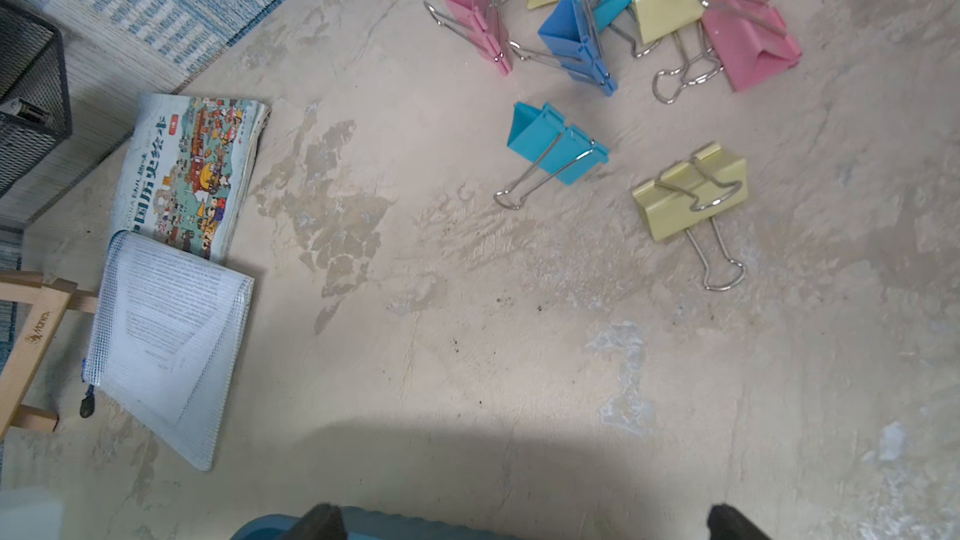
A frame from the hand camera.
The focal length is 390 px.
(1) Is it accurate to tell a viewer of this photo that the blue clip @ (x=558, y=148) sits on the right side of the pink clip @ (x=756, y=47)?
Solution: no
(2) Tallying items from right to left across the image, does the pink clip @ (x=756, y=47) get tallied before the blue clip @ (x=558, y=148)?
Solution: yes
